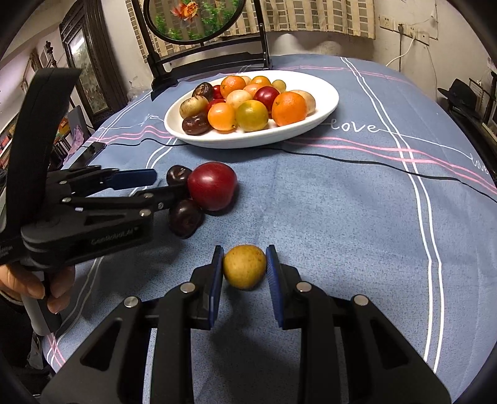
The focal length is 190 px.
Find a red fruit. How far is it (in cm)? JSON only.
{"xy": [213, 183], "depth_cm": 14.5}
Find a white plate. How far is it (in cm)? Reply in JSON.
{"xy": [325, 94], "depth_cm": 22.7}
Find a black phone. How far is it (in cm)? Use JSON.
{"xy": [95, 148], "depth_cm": 33.5}
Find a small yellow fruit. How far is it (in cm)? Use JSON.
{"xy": [244, 264], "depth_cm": 10.6}
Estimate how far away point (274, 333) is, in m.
0.10
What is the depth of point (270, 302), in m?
0.11
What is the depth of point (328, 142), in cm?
19.2
